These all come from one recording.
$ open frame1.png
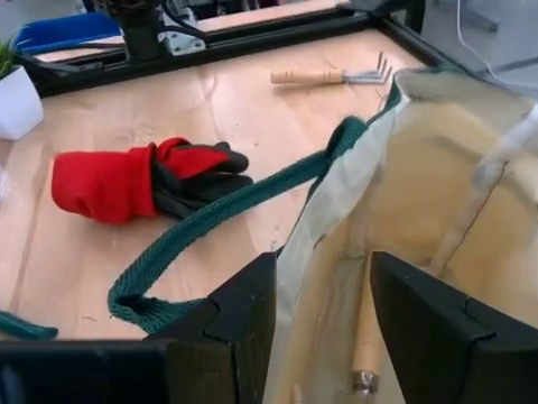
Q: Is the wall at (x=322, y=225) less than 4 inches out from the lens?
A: Nope
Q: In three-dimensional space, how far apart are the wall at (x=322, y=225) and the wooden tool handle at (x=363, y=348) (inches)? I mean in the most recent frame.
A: 4.8 inches
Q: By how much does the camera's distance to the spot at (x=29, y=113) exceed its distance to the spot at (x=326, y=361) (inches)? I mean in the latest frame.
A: 9.1 inches
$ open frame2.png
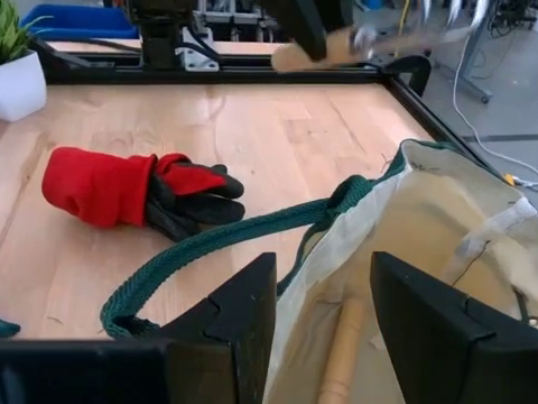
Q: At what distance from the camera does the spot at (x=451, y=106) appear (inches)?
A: 98.1 inches
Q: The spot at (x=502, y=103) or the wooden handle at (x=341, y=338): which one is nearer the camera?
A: The wooden handle at (x=341, y=338)
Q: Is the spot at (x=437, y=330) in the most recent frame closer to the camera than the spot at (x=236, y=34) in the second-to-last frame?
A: Yep
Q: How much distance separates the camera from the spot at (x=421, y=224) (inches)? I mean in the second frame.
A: 8.3 inches
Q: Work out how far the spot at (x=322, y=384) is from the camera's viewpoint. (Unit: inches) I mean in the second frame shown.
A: 9.2 inches
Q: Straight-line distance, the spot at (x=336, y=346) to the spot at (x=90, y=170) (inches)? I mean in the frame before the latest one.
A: 9.1 inches
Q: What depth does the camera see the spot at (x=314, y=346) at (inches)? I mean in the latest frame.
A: 10.2 inches
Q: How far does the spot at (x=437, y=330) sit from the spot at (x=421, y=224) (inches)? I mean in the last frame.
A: 6.2 inches
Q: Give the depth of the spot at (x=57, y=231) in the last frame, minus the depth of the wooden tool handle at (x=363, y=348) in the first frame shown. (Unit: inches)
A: 4.3 inches
